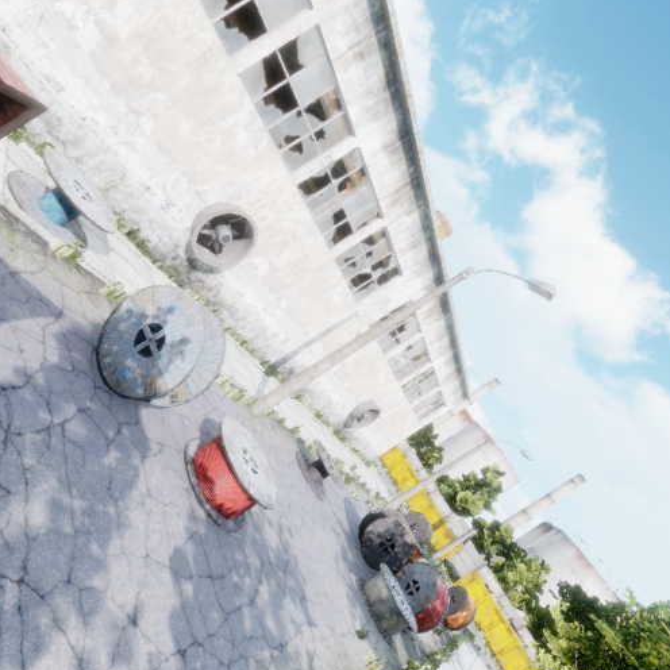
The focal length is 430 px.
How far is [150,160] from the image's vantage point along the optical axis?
11.7 meters

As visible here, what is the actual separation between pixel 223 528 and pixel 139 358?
3.68m

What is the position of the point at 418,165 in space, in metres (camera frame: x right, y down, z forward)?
(3.14, -6.49, 16.01)

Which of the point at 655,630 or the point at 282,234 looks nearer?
the point at 655,630

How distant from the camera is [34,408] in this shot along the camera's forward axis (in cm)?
570

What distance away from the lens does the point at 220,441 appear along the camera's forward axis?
29.4 feet

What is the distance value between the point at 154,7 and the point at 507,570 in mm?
57838

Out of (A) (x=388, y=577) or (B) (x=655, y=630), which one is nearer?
(B) (x=655, y=630)

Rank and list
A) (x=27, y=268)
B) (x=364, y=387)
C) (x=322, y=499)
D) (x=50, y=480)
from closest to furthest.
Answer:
1. (x=50, y=480)
2. (x=27, y=268)
3. (x=322, y=499)
4. (x=364, y=387)

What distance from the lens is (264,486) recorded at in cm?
924

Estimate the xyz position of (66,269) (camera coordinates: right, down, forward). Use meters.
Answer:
(-5.41, -1.34, 8.47)

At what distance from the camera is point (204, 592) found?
23.0 feet

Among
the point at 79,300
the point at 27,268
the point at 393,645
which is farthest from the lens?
the point at 393,645

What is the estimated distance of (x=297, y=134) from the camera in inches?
1279

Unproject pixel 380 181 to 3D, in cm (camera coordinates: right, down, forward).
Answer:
(170, -586, 1598)

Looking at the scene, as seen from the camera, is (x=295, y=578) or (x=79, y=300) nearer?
(x=79, y=300)

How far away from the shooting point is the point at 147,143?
11.3 metres

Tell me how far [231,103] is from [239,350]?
386 inches

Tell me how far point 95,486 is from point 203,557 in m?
2.45

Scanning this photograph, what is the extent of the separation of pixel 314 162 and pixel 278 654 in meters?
13.0

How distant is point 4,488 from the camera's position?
4698 mm

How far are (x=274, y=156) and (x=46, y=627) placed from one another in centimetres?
1239

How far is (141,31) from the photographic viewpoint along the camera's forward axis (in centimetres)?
947
